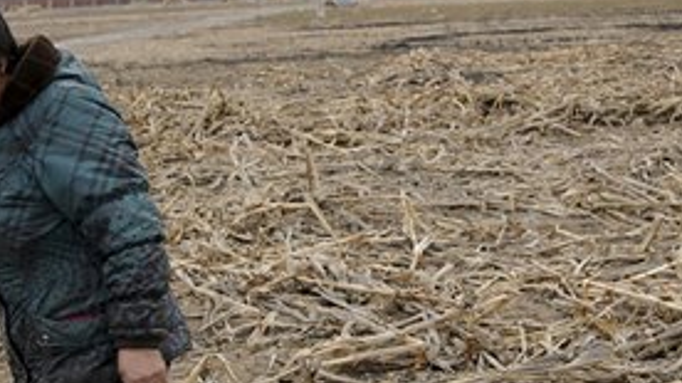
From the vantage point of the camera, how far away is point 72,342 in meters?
2.30

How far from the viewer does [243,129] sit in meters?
9.89

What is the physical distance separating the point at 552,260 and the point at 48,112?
3.61 m

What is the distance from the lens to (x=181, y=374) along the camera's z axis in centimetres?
425

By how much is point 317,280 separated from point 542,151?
150 inches

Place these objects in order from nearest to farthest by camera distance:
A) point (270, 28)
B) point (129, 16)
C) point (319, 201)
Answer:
point (319, 201), point (270, 28), point (129, 16)

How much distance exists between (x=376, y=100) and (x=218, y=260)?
600 cm

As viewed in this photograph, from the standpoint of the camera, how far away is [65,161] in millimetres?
2244

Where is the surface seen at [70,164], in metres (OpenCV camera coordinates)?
(-0.59, -0.06, 2.24)

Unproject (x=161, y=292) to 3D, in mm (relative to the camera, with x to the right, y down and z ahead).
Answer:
(-400, 227, 2261)

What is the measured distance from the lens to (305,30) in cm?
2977

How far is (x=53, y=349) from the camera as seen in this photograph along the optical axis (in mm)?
2307

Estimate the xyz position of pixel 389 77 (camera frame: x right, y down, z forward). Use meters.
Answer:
(0.65, -1.51, 13.55)

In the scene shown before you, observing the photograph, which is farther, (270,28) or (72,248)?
(270,28)

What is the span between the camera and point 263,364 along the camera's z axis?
432 cm

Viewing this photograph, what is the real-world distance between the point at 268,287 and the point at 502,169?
10.2 ft

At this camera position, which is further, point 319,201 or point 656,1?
point 656,1

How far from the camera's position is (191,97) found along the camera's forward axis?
12.2 meters

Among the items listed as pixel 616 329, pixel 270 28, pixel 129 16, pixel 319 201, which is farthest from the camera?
pixel 129 16

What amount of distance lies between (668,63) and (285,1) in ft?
160

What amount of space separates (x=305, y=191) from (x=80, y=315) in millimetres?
4824

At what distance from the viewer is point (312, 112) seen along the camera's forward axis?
1116 cm

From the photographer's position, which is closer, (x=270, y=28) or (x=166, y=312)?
(x=166, y=312)
